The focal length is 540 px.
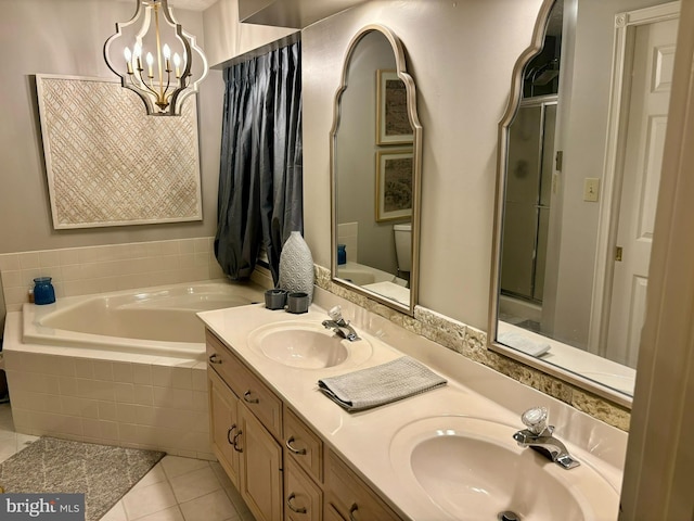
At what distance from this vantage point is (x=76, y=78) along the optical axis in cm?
320

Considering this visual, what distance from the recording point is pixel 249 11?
2143 millimetres

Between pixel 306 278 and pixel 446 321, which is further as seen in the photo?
pixel 306 278

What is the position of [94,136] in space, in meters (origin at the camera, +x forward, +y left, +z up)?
(3.32, 1.56, 0.77)

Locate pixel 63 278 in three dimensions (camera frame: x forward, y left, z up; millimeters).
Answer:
(3408, 1800, -114)

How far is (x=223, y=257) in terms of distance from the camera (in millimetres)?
3623

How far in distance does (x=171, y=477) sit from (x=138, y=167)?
194 centimetres

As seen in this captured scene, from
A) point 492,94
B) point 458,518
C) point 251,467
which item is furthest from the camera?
point 251,467

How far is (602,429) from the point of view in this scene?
126cm

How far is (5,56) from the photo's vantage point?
305 centimetres

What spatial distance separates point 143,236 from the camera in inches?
142

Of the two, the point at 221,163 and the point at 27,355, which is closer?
the point at 27,355

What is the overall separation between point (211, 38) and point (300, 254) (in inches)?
71.4

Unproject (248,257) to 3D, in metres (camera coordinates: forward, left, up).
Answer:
(3.44, 0.63, 0.02)

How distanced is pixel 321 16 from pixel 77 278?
91.6 inches

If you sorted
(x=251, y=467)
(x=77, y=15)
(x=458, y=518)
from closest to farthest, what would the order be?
(x=458, y=518), (x=251, y=467), (x=77, y=15)

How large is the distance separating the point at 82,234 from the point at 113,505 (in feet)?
5.75

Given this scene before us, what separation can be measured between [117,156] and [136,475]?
1932mm

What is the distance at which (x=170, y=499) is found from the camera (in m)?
2.43

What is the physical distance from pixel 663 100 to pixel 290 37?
5.92 feet

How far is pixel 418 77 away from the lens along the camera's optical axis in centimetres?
177

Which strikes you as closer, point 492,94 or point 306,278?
point 492,94

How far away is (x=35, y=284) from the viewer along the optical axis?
329 cm
